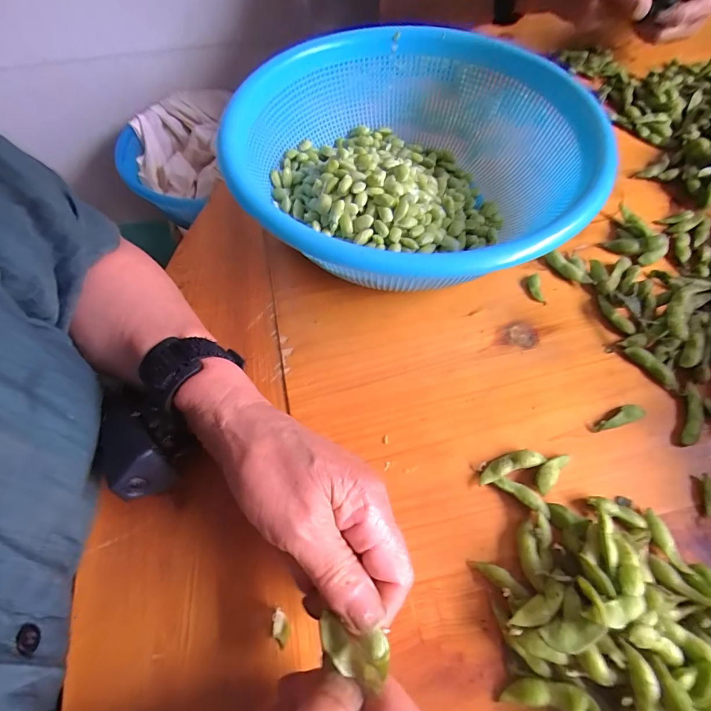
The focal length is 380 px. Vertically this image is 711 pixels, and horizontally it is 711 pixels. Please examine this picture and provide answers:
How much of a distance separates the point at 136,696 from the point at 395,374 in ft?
0.783

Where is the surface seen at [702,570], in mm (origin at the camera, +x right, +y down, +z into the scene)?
(204, 127, 223)

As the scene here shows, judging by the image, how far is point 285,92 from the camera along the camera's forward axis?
1.047ft

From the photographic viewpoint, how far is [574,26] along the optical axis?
472 millimetres

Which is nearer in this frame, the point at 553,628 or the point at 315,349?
the point at 553,628

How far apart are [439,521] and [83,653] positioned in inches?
8.47

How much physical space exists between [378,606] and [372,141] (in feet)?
1.281

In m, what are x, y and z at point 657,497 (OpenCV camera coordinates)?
(0.198, 0.093, 0.247)

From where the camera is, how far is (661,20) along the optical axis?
454mm

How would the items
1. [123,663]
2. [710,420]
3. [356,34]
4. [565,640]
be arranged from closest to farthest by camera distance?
[565,640]
[123,663]
[710,420]
[356,34]

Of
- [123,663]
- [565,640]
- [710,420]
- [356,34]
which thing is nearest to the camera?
[565,640]

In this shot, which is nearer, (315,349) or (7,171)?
(7,171)

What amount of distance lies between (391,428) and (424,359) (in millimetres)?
61

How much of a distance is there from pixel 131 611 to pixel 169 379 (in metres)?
0.139

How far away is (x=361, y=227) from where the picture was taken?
28.4 centimetres

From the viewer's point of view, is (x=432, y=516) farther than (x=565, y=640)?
Yes

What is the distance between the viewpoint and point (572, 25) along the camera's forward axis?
1.550 feet

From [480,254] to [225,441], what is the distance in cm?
17.6

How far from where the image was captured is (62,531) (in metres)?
0.204

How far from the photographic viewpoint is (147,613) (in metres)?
0.218

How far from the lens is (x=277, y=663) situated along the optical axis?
20.7 cm

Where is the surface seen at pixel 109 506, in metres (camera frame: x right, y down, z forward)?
(-0.159, 0.097, 0.243)

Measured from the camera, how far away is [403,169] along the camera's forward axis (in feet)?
0.946
